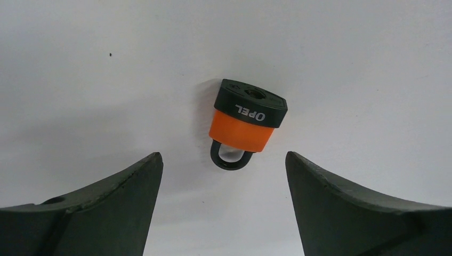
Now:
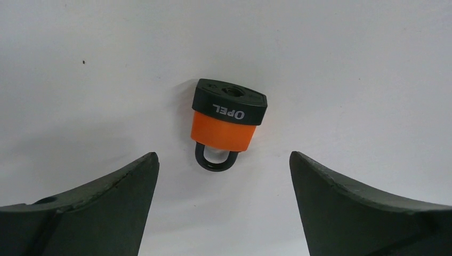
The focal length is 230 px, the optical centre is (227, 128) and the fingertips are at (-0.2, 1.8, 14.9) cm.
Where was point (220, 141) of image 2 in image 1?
[238, 141]
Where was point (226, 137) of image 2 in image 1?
[244, 138]
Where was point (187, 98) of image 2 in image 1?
[208, 96]
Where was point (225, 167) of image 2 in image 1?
[238, 167]
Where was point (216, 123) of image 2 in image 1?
[236, 123]
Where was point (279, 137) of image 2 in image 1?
[294, 141]
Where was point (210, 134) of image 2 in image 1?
[228, 133]
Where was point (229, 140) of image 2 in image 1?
[246, 140]
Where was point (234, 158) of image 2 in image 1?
[248, 158]
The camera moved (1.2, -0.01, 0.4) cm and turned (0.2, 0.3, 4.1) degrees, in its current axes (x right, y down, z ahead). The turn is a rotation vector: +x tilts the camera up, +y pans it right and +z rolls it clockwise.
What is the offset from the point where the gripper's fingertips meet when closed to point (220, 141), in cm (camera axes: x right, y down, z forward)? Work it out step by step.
Same point in image 1: (238, 141)
Lens distortion: small
Without the rotation = (238, 141) rotated by (-0.2, -0.3, -4.1) degrees = (238, 141)
Disparity in x = 238 - 220 = 18 px
Pixels from centre = 238 - 227 = 11 px
Depth = (focal length * move right - pixels from centre * move ahead) / disparity = (230 * 1.2 - 11 * 0.4) / 18 = (276 - 4.4) / 18 = 271.6 / 18 = 15.1 cm
Right of the camera = (x - centre x) * depth / focal length = (220 - 227) * 15.1 / 230 = -0.5 cm
Down from the camera = (y - centre y) * depth / focal length = (141 - 128) * 15.1 / 230 = 0.9 cm
From the fingertips = (right, down, depth) - fingertips = (-0.5, 0.9, 15.1) - (-0.2, 1.8, 14.9) = (-0.3, -0.9, 0.2) cm
If I closed now, would that point be between the fingertips? maybe
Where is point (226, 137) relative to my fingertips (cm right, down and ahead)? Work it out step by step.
Same point in image 1: (244, 138)
Lens distortion: small
Without the rotation = (244, 138) rotated by (-0.2, -0.3, -4.1) degrees = (243, 138)
Disparity in x = 243 - 226 = 17 px
Pixels from centre = 243 - 227 = 16 px
Depth = (focal length * move right - pixels from centre * move ahead) / disparity = (230 * 1.2 - 16 * 0.4) / 17 = (276 - 6.4) / 17 = 269.6 / 17 = 15.9 cm
Right of the camera = (x - centre x) * depth / focal length = (226 - 227) * 15.9 / 230 = -0.1 cm
Down from the camera = (y - centre y) * depth / focal length = (137 - 128) * 15.9 / 230 = 0.6 cm
From the fingertips = (right, down, depth) - fingertips = (-0.1, 0.6, 15.9) - (-0.2, 1.8, 14.9) = (0.1, -1.2, 1.0) cm
If I closed now, would that point be between the fingertips? maybe
